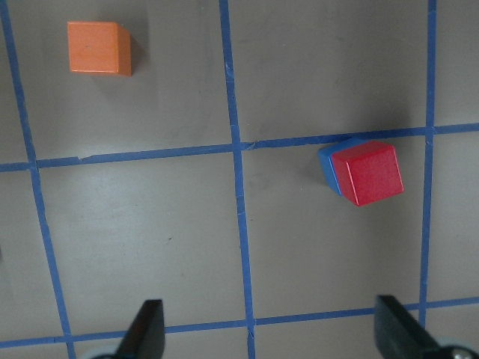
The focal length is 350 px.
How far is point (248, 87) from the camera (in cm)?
40.8
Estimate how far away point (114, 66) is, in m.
0.351
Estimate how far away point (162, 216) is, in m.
0.437
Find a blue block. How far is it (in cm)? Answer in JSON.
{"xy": [325, 153], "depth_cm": 39.8}
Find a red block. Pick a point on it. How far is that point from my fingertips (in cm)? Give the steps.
Where the fingertips would meet: at (266, 304), depth ≈ 16.0 cm
Red block: at (367, 168), depth ≈ 33.4 cm
Ahead = object depth - fingertip depth = 33.4 - 16.0 = 17.4 cm
Right of the fingertips ≈ 10.9 cm
Down from the fingertips ≈ -6.8 cm
Total distance = sqrt(ahead^2 + right^2 + down^2) = sqrt(17.4^2 + 10.9^2 + (-6.8)^2) = 21.6 cm
